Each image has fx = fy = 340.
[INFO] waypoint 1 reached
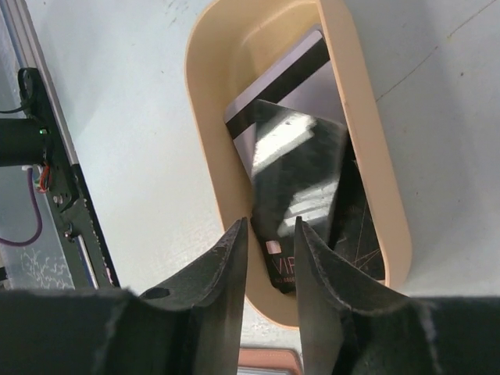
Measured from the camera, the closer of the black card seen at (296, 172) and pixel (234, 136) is the black card seen at (296, 172).
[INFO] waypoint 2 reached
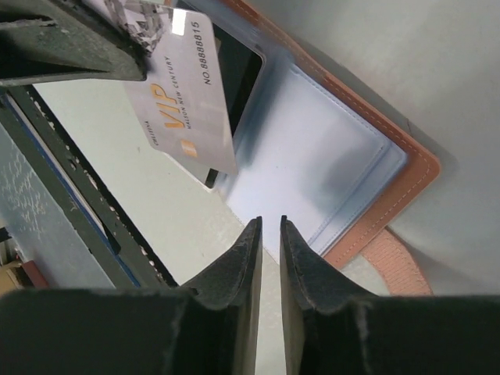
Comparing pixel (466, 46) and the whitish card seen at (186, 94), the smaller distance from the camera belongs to pixel (466, 46).
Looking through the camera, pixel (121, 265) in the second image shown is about 372 millimeters away.
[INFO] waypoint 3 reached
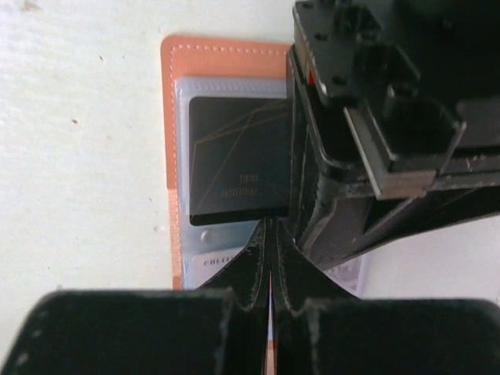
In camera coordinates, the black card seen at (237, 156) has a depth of 130 millimeters.
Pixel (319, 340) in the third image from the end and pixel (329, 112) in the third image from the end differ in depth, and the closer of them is pixel (319, 340) in the third image from the end.
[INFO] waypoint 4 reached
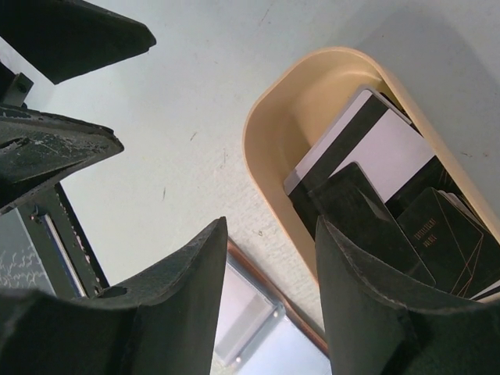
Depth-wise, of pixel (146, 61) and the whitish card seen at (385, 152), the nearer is the whitish card seen at (385, 152).
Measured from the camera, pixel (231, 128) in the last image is 277 millimeters away.
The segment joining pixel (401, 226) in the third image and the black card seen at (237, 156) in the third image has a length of 65 millimeters.
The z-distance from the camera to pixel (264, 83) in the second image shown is 149 millimeters.
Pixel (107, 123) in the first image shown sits 383 millimeters from the camera.
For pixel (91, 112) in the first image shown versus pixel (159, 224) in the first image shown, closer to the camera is pixel (159, 224) in the first image shown.
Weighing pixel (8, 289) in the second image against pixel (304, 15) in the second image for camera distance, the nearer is pixel (304, 15) in the second image.
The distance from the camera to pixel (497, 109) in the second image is 104 millimeters.
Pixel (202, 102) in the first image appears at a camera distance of 218 millimeters.
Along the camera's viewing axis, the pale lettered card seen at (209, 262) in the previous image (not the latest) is 148 millimeters out.
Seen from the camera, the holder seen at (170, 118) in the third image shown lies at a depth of 129 millimeters.
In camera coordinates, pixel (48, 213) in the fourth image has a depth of 484 millimeters.
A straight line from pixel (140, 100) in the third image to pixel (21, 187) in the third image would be 53 millimeters long.
